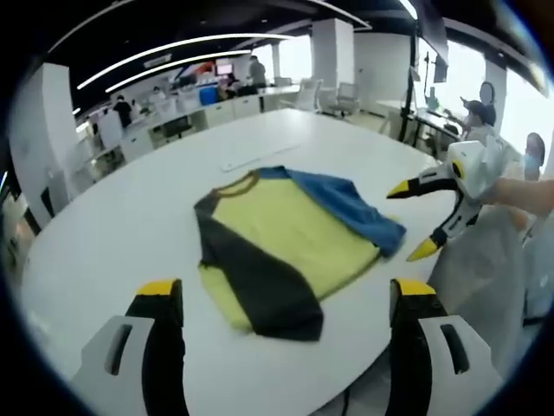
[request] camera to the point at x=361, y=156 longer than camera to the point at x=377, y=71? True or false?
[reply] false
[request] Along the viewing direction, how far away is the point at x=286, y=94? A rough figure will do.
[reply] about 9 ft
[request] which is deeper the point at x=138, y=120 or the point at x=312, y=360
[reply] the point at x=138, y=120
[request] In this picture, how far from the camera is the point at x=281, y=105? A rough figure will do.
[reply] about 7 ft
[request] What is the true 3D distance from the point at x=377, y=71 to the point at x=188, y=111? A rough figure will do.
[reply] about 15 ft
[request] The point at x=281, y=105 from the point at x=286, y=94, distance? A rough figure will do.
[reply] about 3 ft
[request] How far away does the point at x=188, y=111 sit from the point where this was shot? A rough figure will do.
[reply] about 6 ft
